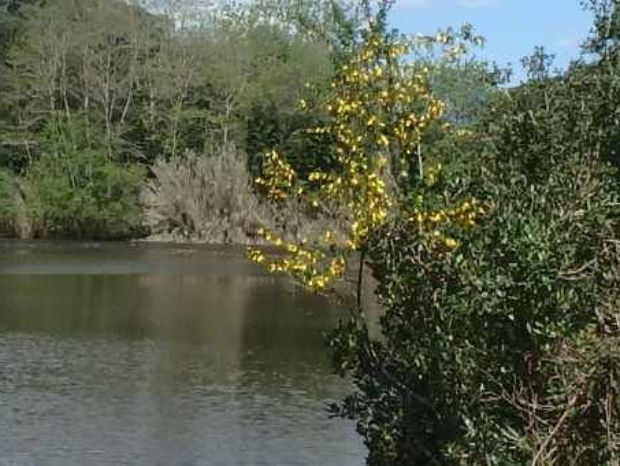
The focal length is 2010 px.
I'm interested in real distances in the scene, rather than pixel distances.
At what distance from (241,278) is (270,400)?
20866mm

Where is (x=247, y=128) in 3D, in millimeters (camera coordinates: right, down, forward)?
(-2005, -3319, 63751)

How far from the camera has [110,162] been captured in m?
67.9

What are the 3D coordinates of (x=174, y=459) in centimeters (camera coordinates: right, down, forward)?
(-121, 202, 1791)

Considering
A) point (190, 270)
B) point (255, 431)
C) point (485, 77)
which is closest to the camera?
point (485, 77)

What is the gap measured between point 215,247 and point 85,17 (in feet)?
61.3

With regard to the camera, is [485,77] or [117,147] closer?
[485,77]

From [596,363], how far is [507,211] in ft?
2.64

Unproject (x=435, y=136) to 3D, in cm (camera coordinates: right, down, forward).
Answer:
(75, -57, 1200)

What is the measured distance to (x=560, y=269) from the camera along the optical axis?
876cm

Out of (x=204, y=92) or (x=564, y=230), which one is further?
(x=204, y=92)

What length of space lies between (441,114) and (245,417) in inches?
355

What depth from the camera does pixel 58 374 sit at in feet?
78.3

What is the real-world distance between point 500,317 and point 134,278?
112 ft

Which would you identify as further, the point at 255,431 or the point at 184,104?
the point at 184,104

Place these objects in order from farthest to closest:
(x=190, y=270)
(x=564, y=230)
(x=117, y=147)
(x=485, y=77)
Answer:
1. (x=117, y=147)
2. (x=190, y=270)
3. (x=485, y=77)
4. (x=564, y=230)

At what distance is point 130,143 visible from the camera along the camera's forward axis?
7011 centimetres

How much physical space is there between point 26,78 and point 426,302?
63994 mm

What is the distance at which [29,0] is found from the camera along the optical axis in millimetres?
76750

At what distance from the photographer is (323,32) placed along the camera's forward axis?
12921 mm

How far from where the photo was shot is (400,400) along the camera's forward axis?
10.5m

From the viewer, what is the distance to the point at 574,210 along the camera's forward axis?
8.95 m

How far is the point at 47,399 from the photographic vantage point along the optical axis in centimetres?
2156
